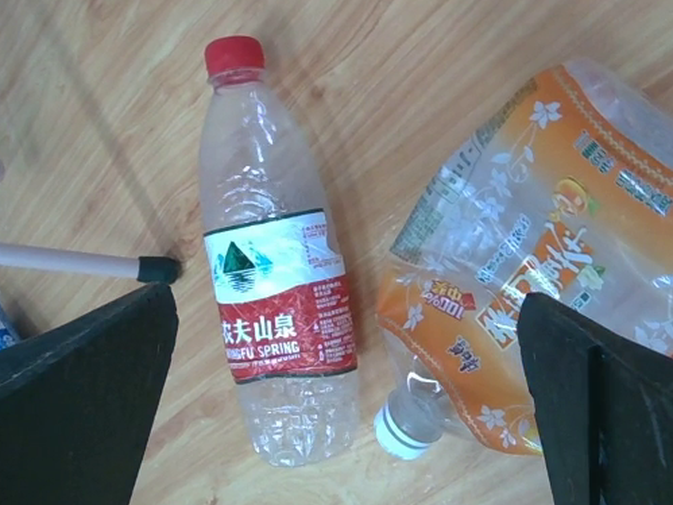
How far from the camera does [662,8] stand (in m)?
0.23

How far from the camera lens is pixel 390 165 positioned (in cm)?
30.5

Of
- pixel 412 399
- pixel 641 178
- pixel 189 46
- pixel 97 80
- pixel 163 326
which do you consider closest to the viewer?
pixel 163 326

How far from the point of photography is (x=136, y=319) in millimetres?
128

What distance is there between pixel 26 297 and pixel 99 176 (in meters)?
0.15

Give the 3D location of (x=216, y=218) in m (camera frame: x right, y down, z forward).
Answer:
(-0.063, -0.018, 0.308)

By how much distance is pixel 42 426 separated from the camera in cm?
9.4

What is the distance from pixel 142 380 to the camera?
132mm

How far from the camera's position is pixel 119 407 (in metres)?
0.12

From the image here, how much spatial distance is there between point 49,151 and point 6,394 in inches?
17.43

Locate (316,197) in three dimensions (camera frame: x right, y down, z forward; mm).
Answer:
(-10, -29, 303)

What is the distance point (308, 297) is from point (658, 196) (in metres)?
0.17

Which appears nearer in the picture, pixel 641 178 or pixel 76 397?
pixel 76 397

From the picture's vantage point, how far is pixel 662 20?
226mm

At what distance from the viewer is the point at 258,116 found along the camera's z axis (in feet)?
1.00

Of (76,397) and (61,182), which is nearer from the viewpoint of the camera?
(76,397)

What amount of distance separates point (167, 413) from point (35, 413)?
358mm

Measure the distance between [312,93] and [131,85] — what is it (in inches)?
6.21

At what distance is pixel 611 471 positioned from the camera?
0.09 m

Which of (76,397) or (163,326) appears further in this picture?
(163,326)

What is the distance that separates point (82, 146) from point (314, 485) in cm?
30.1

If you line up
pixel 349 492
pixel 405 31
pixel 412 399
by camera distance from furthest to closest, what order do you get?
1. pixel 349 492
2. pixel 405 31
3. pixel 412 399

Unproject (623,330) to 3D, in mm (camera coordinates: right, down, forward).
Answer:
(103, 28, 204)
